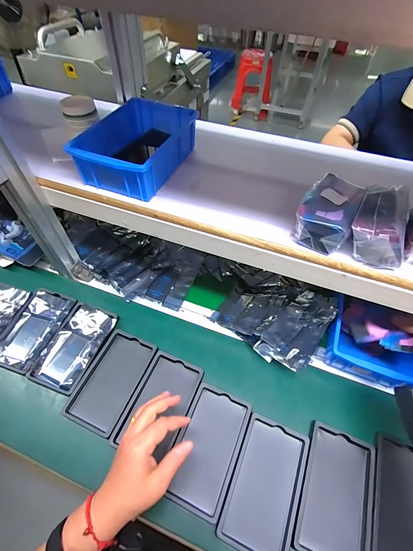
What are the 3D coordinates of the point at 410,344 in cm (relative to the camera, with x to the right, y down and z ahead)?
(31.7, 10.8, 42.3)

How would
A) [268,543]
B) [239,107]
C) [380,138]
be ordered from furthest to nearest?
[239,107]
[380,138]
[268,543]

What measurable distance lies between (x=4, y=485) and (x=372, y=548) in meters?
1.173

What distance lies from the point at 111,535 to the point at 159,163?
0.458 m

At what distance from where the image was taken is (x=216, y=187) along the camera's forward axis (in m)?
0.455

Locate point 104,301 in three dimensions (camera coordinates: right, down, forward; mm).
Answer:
(-217, 55, 578)

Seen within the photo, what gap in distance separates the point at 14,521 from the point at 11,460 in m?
0.188

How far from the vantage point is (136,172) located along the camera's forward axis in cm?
36.9

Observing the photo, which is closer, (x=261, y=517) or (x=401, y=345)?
(x=261, y=517)

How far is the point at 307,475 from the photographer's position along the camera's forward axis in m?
0.389

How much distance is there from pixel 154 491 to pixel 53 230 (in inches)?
17.55

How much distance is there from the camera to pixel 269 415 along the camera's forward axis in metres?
0.443

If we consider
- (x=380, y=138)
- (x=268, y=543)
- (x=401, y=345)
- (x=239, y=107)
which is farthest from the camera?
(x=239, y=107)

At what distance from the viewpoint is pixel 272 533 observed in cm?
35.8

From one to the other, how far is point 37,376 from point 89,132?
41.1 cm

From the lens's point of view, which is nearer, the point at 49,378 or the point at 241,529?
the point at 241,529

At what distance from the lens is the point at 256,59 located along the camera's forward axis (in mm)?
2296

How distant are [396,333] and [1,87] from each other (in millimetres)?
914

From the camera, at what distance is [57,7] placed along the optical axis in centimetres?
139.0

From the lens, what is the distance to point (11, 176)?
1.299ft

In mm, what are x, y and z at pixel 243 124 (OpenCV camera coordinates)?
(343, -1409, 2534)

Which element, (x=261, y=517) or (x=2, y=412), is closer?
(x=261, y=517)

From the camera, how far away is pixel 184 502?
1.233 ft
